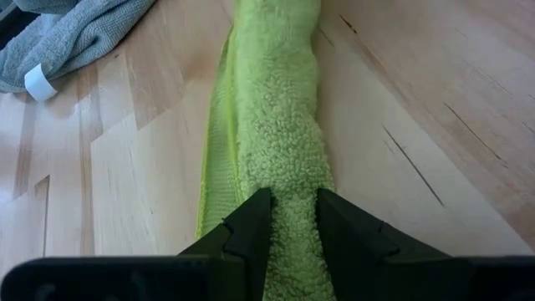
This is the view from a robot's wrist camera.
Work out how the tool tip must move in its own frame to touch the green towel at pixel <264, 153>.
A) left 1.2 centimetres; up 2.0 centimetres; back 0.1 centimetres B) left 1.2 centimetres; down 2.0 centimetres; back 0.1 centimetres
A
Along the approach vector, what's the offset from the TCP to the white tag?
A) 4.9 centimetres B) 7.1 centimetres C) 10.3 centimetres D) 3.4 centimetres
C
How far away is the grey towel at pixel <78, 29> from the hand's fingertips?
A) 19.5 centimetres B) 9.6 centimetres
A
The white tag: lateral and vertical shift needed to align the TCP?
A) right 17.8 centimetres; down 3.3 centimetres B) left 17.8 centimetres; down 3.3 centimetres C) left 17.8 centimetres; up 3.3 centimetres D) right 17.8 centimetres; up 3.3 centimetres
C
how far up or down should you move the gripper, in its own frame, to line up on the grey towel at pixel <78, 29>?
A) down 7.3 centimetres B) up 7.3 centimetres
B
